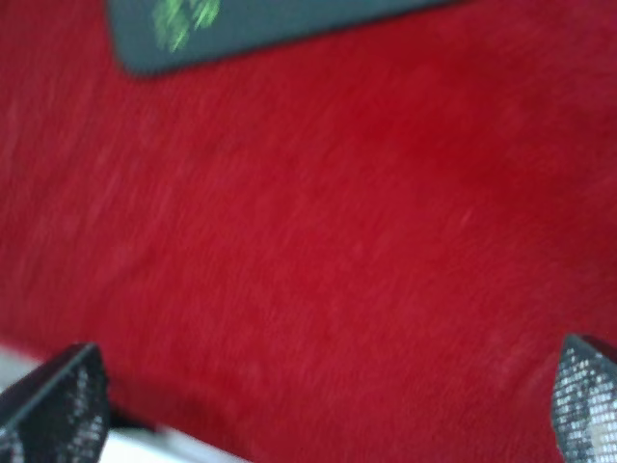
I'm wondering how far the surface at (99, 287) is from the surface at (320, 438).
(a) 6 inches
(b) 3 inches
a
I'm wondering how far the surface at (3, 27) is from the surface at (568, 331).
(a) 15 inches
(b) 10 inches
a
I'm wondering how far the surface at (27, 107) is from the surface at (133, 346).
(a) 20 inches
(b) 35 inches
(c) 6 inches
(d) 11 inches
c
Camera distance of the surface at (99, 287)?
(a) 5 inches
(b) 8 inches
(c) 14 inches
c
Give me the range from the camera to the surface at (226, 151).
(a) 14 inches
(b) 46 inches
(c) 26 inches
a
